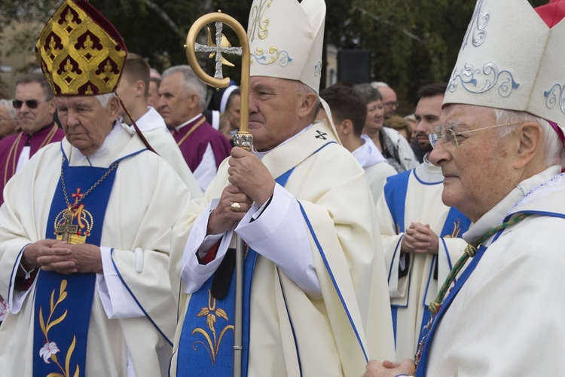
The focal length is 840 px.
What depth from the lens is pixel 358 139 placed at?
6.72 metres

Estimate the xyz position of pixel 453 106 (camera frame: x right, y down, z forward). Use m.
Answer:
(0.57, -0.27, 2.81)

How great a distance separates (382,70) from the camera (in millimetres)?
25359

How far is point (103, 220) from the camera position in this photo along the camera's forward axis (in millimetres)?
4805

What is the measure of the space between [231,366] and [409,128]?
25.8ft

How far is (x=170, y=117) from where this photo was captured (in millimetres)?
8234

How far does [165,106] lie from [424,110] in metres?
2.95

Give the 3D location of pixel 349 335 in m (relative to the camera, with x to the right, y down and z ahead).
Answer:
(0.30, 0.65, 3.74)

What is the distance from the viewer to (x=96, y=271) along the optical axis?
4.66 meters

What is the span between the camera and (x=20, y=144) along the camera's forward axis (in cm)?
721

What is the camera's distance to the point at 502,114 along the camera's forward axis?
2.69 metres

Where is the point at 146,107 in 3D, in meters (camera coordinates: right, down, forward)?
(-1.18, -0.70, 7.28)

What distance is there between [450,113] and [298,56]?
1475mm

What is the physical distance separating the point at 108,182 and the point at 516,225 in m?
2.95

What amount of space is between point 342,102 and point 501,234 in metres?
3.99

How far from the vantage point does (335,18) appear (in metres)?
24.3

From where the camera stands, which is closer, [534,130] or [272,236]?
[534,130]

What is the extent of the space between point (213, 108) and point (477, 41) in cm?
807

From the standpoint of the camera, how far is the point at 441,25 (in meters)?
27.2

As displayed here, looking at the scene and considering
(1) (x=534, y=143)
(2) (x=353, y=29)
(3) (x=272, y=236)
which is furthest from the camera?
(2) (x=353, y=29)

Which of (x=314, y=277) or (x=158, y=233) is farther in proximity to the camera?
(x=158, y=233)

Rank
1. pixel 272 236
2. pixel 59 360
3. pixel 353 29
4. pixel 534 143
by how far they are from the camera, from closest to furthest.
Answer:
pixel 534 143, pixel 272 236, pixel 59 360, pixel 353 29

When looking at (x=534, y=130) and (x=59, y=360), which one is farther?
(x=59, y=360)
